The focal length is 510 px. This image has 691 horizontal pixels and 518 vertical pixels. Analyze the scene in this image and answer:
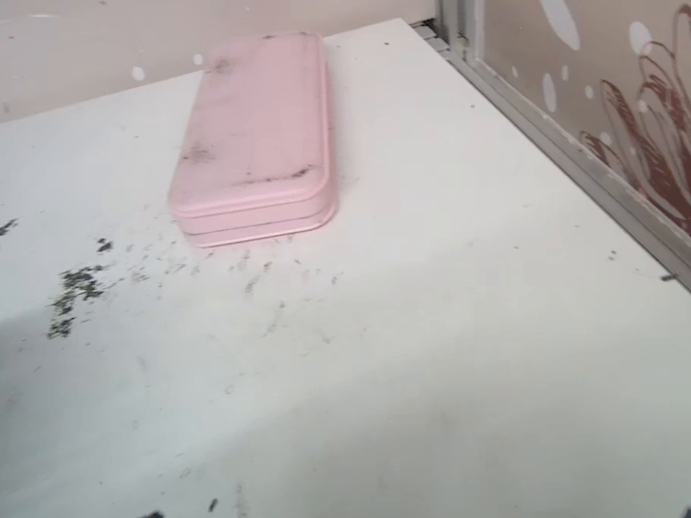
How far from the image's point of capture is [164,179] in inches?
14.23

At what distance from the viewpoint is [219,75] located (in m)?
0.381

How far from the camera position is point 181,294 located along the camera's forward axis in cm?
28.6

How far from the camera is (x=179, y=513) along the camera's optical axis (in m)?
0.209

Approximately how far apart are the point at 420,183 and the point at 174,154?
17.8 cm

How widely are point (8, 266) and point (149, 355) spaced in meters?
0.123

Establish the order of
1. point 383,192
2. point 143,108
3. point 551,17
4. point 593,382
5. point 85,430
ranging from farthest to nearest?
point 143,108
point 551,17
point 383,192
point 85,430
point 593,382

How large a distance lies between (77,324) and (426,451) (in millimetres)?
190

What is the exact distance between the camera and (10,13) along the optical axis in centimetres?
42.5

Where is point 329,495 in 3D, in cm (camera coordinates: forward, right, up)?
(20.1, -0.4, -8.4)

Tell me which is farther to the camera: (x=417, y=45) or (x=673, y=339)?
(x=417, y=45)

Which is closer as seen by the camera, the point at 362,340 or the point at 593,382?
the point at 593,382

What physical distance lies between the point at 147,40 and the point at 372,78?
0.642 feet

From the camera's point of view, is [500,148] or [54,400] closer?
[54,400]

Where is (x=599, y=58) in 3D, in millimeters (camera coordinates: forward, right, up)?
(328, 176, 130)

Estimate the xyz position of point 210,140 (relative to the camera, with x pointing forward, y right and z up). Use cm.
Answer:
(32.5, -7.8, 6.7)

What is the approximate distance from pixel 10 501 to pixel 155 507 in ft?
0.198

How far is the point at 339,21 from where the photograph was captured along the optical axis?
1.594 feet

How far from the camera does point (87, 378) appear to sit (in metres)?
0.261

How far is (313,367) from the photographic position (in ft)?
0.789

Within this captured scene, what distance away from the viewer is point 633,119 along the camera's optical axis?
315 millimetres

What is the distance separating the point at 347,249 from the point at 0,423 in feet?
0.564

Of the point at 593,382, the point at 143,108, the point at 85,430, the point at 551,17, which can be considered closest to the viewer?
the point at 593,382
